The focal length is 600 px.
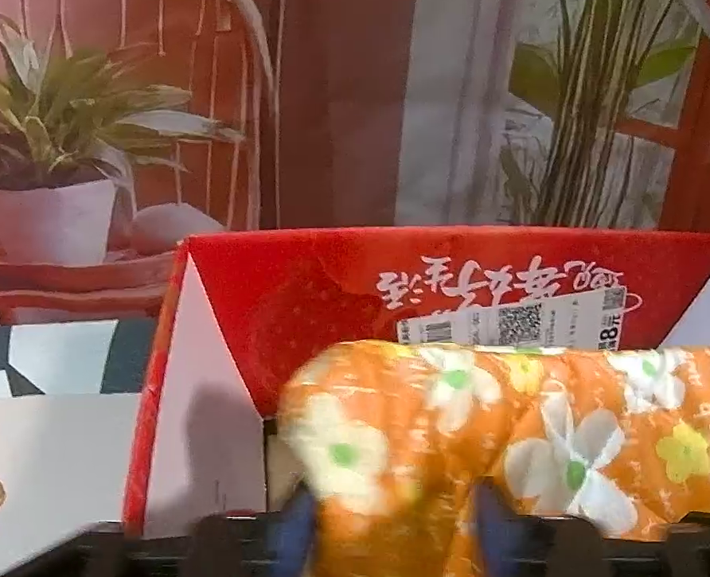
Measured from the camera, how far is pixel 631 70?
1.600ft

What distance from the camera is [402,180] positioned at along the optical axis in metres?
0.55

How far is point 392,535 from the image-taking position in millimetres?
133

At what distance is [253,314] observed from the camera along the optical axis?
0.938ft

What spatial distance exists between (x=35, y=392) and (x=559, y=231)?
1.123ft

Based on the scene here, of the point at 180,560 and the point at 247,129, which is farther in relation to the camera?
the point at 247,129

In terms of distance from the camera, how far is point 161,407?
0.18 meters

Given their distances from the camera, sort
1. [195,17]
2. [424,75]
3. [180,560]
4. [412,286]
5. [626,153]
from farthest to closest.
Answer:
1. [626,153]
2. [424,75]
3. [195,17]
4. [412,286]
5. [180,560]

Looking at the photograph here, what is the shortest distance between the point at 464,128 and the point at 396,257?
0.29 m

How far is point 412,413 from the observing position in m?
0.14

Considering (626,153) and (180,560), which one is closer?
(180,560)

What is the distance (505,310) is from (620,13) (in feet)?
1.13

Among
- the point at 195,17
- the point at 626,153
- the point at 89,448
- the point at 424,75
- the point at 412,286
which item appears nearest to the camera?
the point at 412,286

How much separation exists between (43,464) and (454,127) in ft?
1.40

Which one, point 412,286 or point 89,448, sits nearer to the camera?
point 412,286

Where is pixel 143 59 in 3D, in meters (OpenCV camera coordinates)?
(-0.177, -0.194, 0.448)

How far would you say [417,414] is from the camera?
14.5 cm

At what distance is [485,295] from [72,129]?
15.36 inches

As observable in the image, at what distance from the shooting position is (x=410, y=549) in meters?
0.13

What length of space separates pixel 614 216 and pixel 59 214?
552mm

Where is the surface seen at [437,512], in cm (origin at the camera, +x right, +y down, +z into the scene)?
(2.0, 5.5, 13.7)

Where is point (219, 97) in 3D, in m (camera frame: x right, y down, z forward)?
(-0.116, -0.163, 0.477)

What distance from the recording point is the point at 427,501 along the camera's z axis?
0.14 meters
